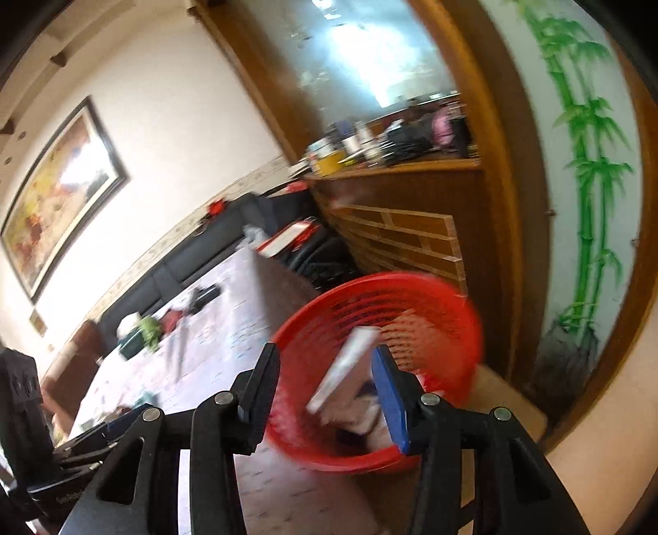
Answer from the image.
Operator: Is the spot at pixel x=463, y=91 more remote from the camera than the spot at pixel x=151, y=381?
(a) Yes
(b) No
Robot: b
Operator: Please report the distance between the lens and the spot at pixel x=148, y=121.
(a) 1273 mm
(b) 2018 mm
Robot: a
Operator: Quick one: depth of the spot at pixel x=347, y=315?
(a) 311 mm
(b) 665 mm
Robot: a
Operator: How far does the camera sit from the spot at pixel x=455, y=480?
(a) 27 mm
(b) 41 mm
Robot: b
